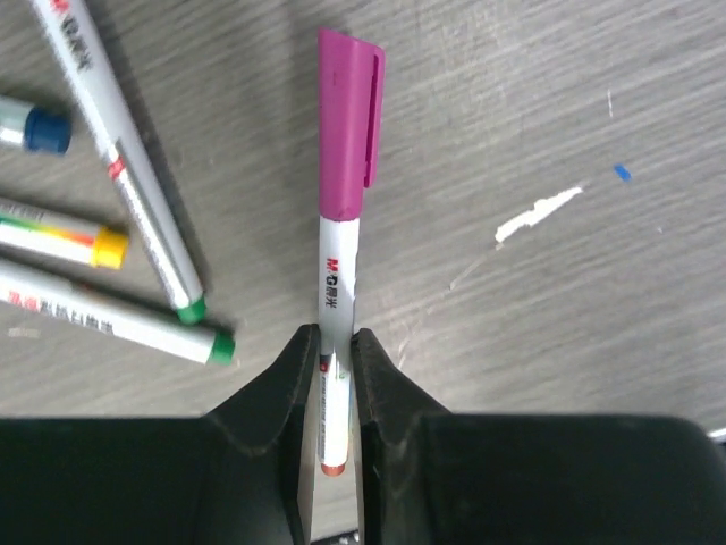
the pen @ (160,235) observed depth ... 0.14 m
the purple cap @ (351,57) z distance from camera ... 0.10 m
the purple cap @ (351,57) maximum length ... 0.04 m
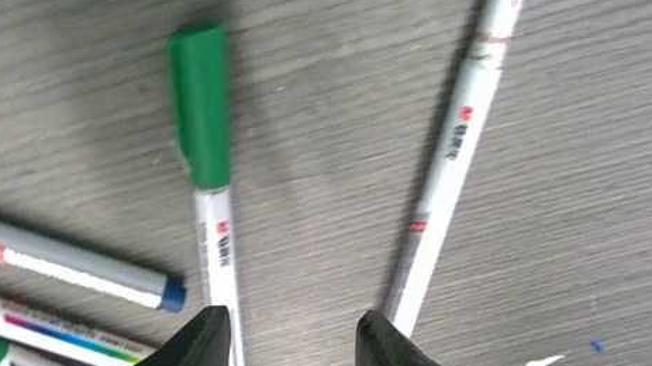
the green cap @ (195,44) observed depth ... 0.14 m
the pen @ (480,71) z distance from camera ... 0.16 m
the green cap @ (195,44) maximum length ... 0.04 m
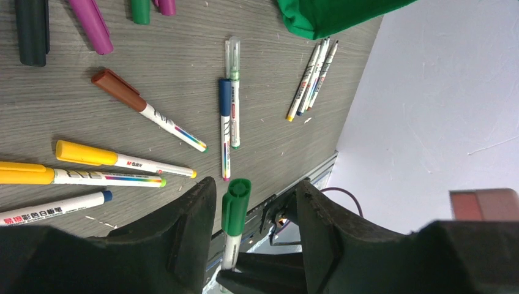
the pen @ (107,79) observed depth ... 0.17 m
the green cloth z distance from camera ... 0.31 m
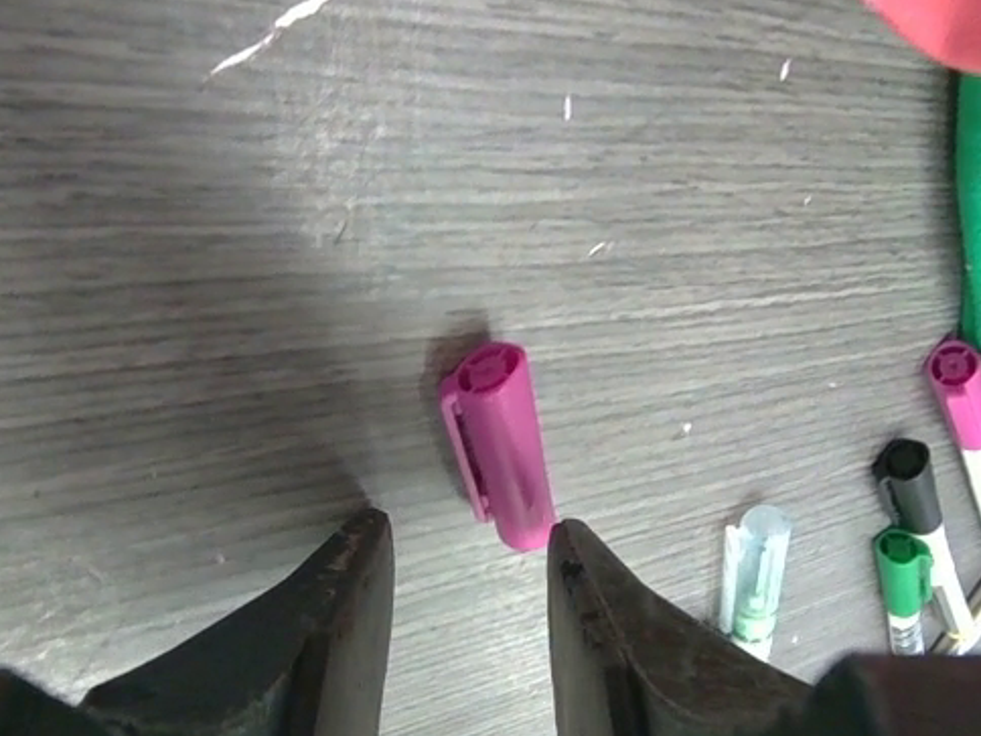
the purple cap @ (953,365) observed depth ... 0.21 m
the green cap @ (898,550) z distance from camera ... 0.25 m
